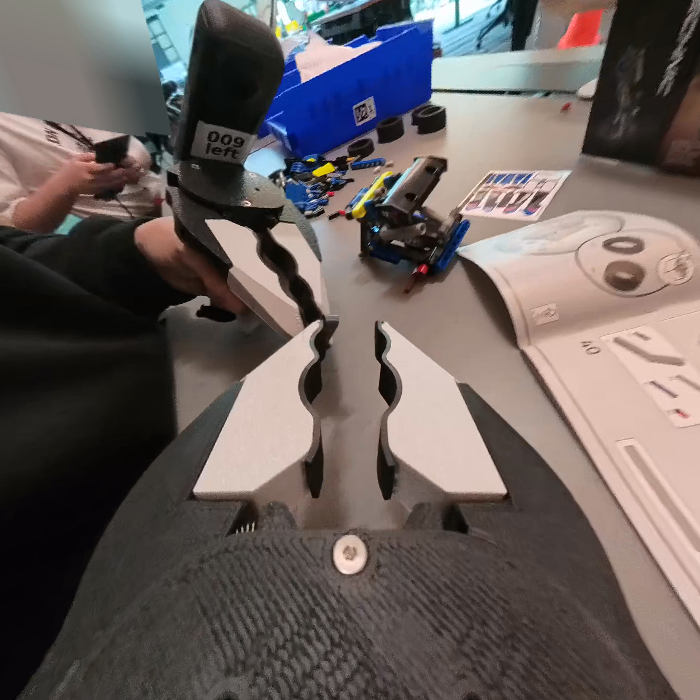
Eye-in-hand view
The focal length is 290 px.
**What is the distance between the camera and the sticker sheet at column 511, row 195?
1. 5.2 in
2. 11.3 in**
2.

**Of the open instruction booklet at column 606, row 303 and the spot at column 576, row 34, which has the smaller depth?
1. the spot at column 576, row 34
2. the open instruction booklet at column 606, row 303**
2.

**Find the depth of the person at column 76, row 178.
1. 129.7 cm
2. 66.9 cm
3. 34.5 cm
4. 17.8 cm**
2.

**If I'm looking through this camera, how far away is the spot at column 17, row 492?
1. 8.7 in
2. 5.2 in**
2.

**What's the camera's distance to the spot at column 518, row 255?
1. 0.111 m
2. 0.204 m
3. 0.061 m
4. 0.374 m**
2.

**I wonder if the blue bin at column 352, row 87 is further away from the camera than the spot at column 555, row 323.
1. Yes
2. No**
1.

